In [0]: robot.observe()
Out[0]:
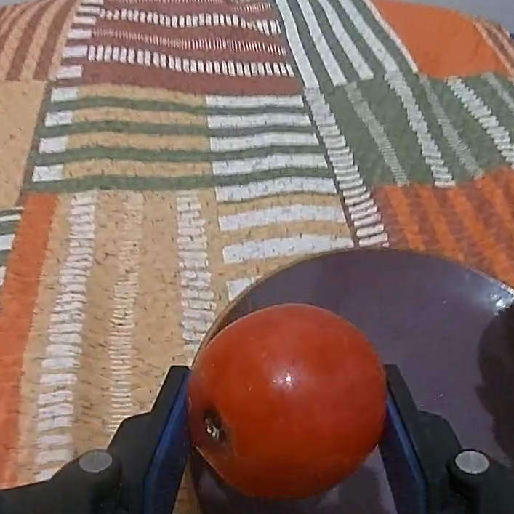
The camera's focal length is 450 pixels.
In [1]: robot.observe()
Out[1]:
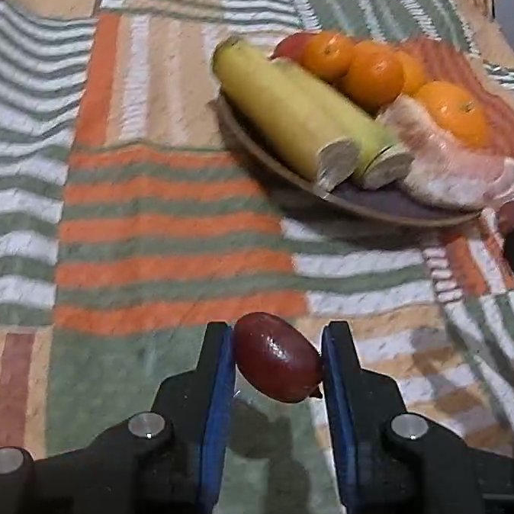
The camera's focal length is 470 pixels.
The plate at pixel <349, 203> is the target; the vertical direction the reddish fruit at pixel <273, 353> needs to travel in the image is up.
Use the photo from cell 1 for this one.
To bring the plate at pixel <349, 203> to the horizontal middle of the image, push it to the left.
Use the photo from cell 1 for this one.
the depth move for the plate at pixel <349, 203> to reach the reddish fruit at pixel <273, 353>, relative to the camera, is closer
